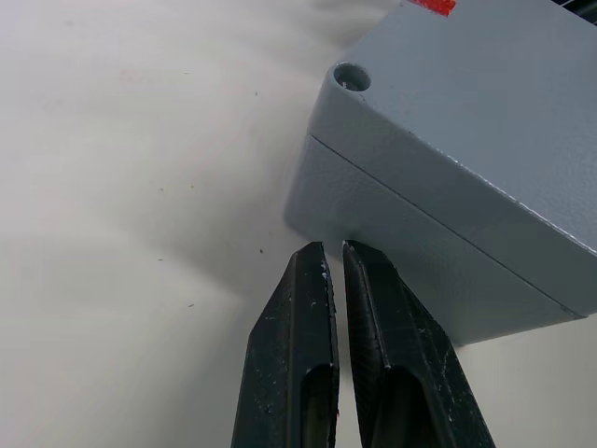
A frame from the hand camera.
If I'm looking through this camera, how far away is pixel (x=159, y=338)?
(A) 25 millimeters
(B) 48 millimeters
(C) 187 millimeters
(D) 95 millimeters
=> (D)
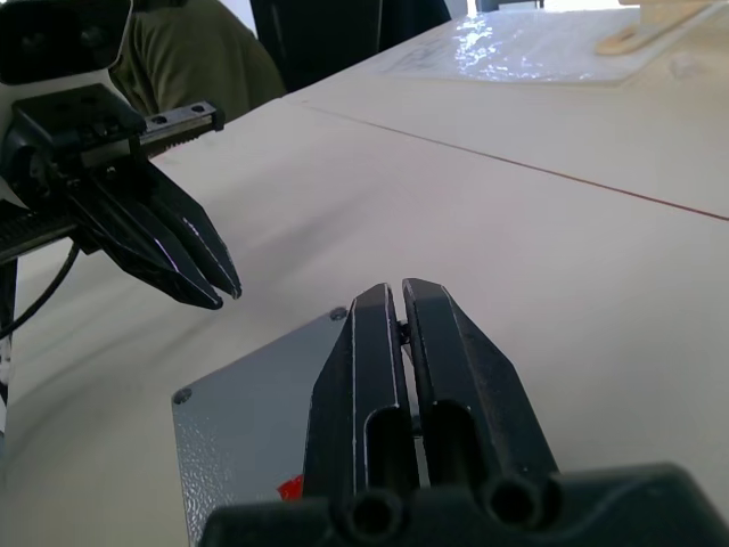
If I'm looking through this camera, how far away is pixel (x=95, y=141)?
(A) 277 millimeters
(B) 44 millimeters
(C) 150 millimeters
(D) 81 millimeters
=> (C)
